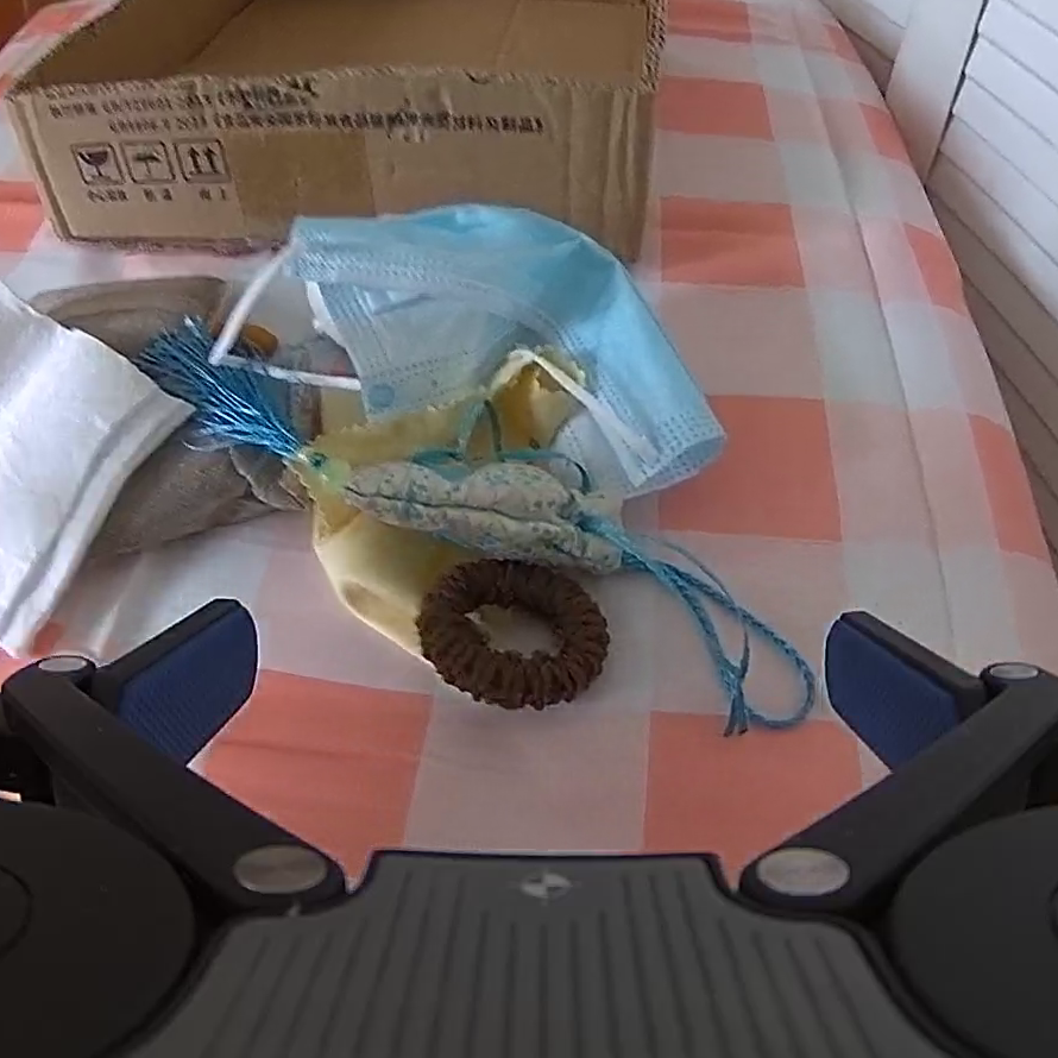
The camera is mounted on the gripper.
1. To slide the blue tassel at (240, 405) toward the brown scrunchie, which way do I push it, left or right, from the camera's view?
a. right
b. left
a
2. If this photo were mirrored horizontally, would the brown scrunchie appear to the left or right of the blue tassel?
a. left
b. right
a
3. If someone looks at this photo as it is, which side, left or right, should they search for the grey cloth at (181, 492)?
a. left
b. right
a
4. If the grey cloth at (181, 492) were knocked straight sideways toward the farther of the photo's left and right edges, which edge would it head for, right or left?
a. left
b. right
b
